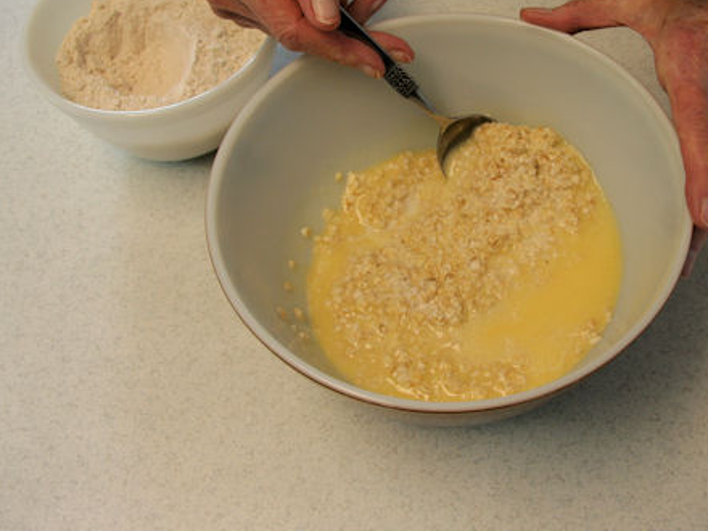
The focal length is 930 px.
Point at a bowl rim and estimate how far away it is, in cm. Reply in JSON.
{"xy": [422, 404], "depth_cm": 49.4}
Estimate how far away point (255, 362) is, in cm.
61.4
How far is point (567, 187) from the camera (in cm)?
65.9
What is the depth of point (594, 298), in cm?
61.8
